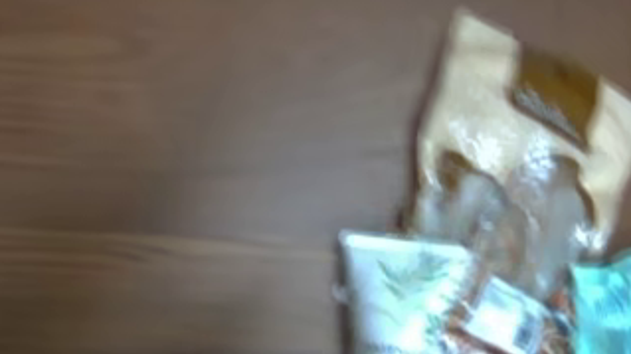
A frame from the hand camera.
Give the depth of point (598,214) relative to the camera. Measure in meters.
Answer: 0.436 m
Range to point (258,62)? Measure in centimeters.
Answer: 43.1 cm
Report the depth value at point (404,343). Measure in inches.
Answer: 14.9 in
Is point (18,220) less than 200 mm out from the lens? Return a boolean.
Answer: False
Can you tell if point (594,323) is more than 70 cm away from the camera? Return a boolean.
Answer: False
